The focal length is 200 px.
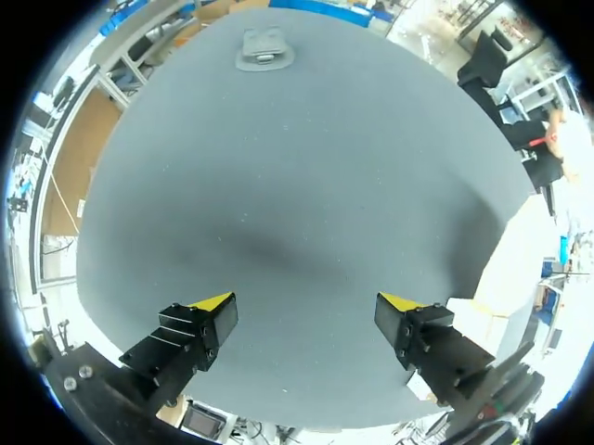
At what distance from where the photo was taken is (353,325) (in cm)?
18.6

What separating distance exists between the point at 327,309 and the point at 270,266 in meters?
0.07

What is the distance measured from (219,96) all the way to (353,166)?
18.5 centimetres

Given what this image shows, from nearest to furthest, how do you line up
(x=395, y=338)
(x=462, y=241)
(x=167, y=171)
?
1. (x=395, y=338)
2. (x=167, y=171)
3. (x=462, y=241)

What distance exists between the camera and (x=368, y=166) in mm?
200

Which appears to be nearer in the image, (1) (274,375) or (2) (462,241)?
(1) (274,375)

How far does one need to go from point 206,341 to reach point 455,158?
0.35 meters

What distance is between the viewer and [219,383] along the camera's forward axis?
161mm

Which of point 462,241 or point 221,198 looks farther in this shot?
point 462,241

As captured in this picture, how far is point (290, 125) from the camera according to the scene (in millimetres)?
192

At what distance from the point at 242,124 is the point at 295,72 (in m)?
0.11

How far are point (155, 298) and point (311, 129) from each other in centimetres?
25.7

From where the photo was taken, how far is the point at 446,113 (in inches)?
9.13

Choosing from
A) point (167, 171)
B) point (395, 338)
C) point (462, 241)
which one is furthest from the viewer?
point (462, 241)

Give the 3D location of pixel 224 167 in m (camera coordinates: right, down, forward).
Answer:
(-0.083, -0.063, 0.180)

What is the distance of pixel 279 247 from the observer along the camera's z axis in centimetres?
18.2

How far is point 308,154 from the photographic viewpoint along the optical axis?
0.630 ft

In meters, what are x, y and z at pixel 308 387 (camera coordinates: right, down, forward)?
(0.003, 0.185, 0.175)

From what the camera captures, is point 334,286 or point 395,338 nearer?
point 395,338

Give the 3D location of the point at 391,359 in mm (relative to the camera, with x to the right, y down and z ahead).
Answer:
(107, 164, 190)

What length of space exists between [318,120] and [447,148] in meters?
0.20

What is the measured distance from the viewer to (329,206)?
191 millimetres

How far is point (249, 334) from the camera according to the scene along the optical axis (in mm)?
172
